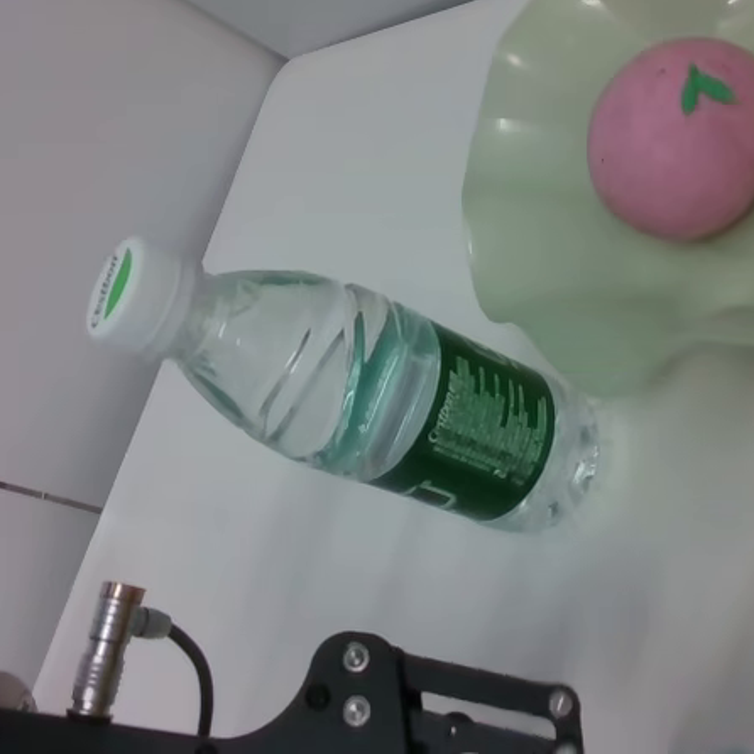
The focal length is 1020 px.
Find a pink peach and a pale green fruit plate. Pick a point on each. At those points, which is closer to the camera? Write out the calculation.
Pink peach: pixel (687, 136), depth ≈ 32.3 cm
Pale green fruit plate: pixel (587, 298), depth ≈ 35.8 cm
Comparison: 32.3 < 35.8
Answer: pink peach
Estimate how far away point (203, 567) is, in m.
0.566
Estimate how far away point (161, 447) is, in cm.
66.6
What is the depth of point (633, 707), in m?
0.324
